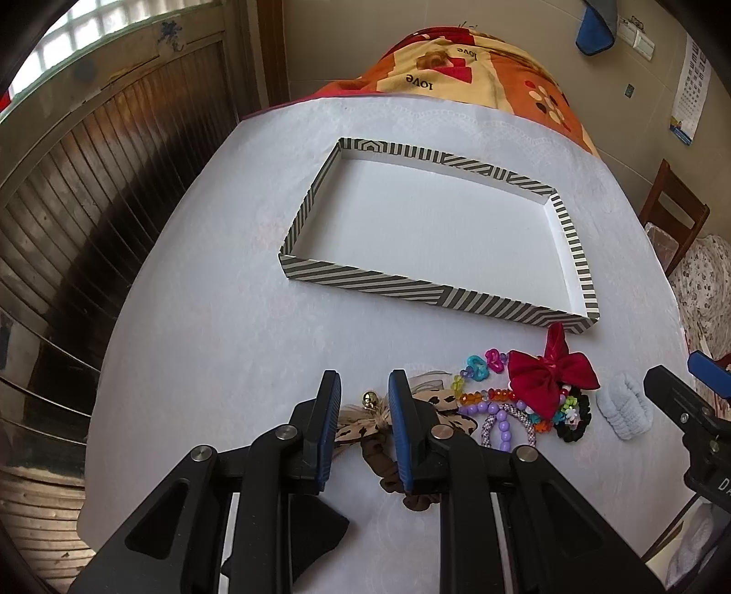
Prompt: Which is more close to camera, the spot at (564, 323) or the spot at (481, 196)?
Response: spot at (564, 323)

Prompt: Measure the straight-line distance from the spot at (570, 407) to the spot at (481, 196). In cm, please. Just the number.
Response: 28.6

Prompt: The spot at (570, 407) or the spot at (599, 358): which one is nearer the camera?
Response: spot at (570, 407)

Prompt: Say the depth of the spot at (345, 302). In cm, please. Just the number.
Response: 25.4

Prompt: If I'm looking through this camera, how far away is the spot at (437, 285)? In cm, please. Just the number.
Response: 22.5

